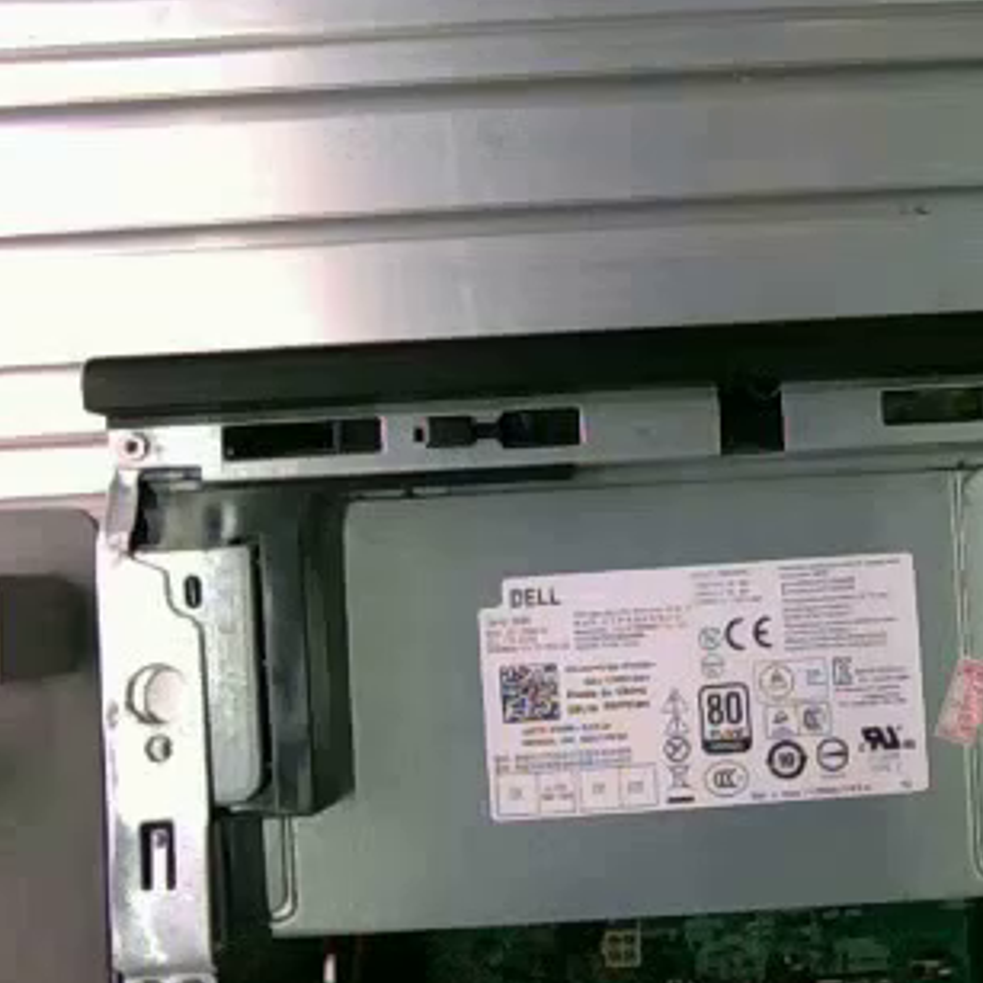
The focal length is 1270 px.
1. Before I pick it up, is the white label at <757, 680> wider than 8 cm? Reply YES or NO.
NO
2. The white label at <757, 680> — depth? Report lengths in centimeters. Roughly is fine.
23
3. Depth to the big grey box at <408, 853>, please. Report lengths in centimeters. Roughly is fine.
23
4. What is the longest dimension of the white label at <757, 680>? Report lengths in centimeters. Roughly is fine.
8
